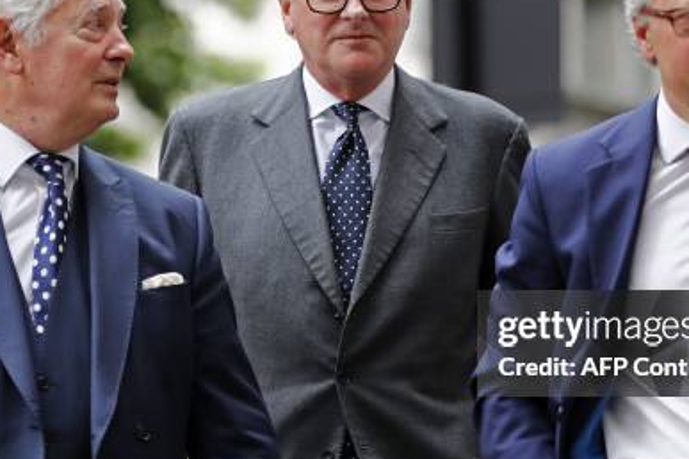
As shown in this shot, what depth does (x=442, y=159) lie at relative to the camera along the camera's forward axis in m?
10.9

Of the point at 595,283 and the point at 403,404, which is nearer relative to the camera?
the point at 595,283

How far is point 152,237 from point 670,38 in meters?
1.48

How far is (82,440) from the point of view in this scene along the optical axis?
8.76m

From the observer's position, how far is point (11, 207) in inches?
357

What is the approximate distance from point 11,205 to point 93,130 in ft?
0.84

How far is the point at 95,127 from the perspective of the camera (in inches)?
362

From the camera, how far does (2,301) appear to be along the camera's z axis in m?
8.73

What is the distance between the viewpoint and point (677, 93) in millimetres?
8428

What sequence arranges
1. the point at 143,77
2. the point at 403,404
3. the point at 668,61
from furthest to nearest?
the point at 143,77 > the point at 403,404 > the point at 668,61

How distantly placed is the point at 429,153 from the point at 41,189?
77.9 inches

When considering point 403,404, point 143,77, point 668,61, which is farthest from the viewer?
point 143,77

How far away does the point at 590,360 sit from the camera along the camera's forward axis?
8.48m

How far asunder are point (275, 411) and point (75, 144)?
1620 mm

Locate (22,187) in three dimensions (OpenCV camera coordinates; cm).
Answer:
(-73, -9, 913)

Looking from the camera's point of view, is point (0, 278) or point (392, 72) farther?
point (392, 72)

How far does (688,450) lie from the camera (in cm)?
817

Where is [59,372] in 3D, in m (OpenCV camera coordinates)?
(-0.62, 0.31, 8.80)

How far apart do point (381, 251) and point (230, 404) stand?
146cm

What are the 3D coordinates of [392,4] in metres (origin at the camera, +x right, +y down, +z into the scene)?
(0.13, -0.59, 10.59)

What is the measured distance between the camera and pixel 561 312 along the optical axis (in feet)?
28.2

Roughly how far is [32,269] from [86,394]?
12.5 inches

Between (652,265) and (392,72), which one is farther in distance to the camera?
(392,72)
